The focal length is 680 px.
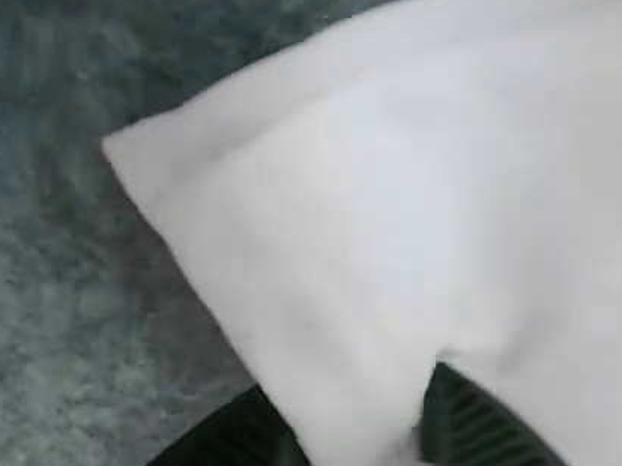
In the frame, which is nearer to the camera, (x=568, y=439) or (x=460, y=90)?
(x=460, y=90)

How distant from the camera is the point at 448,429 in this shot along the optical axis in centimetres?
10.2

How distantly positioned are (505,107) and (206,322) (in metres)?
0.060

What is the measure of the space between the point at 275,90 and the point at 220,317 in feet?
0.123

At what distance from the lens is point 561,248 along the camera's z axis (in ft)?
0.340

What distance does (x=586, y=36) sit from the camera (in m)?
0.090

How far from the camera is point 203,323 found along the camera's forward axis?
11.6cm

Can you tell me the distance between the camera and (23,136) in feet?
0.347

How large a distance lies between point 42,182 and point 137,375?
0.121 feet

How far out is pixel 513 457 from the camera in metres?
0.096

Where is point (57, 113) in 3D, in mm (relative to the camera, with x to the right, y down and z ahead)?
(-36, -17, 104)

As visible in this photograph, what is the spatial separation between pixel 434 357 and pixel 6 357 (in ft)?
0.242

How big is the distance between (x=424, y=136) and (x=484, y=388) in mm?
46

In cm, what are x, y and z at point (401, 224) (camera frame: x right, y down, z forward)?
(1.4, -0.1, 10.4)

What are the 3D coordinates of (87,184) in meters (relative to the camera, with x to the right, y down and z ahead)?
(-0.033, -0.007, 0.108)

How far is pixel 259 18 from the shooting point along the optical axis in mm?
95

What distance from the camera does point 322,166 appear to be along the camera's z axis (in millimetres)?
100

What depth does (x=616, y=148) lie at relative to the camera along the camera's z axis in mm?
96

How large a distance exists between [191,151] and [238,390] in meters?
0.044
